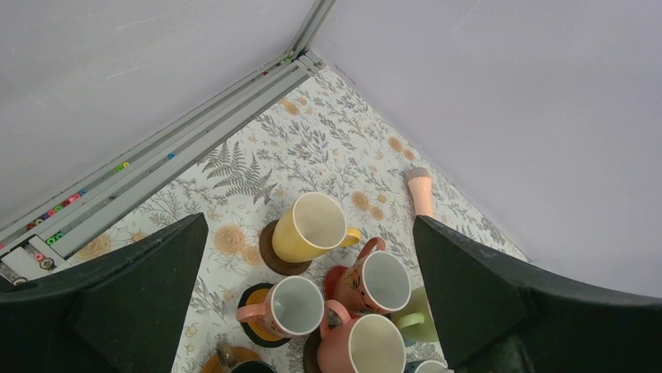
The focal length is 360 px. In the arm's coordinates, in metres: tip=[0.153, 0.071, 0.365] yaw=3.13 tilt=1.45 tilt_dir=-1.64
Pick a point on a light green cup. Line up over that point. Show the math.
Light green cup: at (413, 319)
Going straight down, the gripper lands at: (172, 336)
Gap right in the picture ~ 0.298 m
Gap up in the picture ~ 0.031 m
Picture right, in the arm's axes = (cos(yaw), sin(yaw)) = (cos(3.13), sin(3.13)) = (-1.000, 0.012)
Picture up, in the arm's axes = (-sin(yaw), cos(yaw)) = (-0.012, -1.000)
Move = gap right * picture right + gap up * picture up = 0.298 * (-1.000, 0.012) + 0.031 * (-0.012, -1.000) = (-0.298, -0.027) m
Target = tip + move = (0.153, 0.071) + (-0.298, -0.027) = (-0.145, 0.044) m
Distance to move = sqrt((-0.298)**2 + (-0.027)**2) = 0.299 m
Lined up before the move (within 0.02 m)? 0.299 >= 0.02, so no
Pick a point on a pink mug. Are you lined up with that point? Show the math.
Pink mug: at (362, 346)
Going straight down, the gripper lands at: (172, 336)
Gap right in the picture ~ 0.244 m
Gap up in the picture ~ 0.001 m
Picture right, in the arm's axes = (cos(yaw), sin(yaw)) = (cos(3.13), sin(3.13)) = (-1.000, 0.012)
Picture up, in the arm's axes = (-sin(yaw), cos(yaw)) = (-0.012, -1.000)
Move = gap right * picture right + gap up * picture up = 0.244 * (-1.000, 0.012) + 0.001 * (-0.012, -1.000) = (-0.244, 0.002) m
Target = tip + move = (0.153, 0.071) + (-0.244, 0.002) = (-0.091, 0.073) m
Distance to move = sqrt((-0.244)**2 + 0.002**2) = 0.244 m
Lined up (within 0.02 m)? 0.244 >= 0.02, so no
